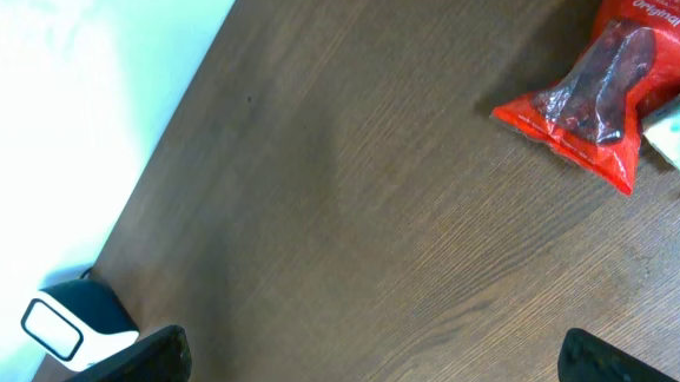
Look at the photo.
Operator: How far across, left or right, is the red plastic snack packet from the jaws? A rough figure will do.
Robot: 18cm to the right
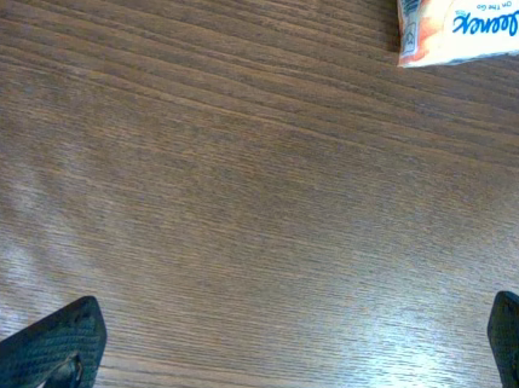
Operator: How far across, left or right, is the orange bag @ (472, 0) from the jaws? A rough figure will do.
Robot: 6cm to the right
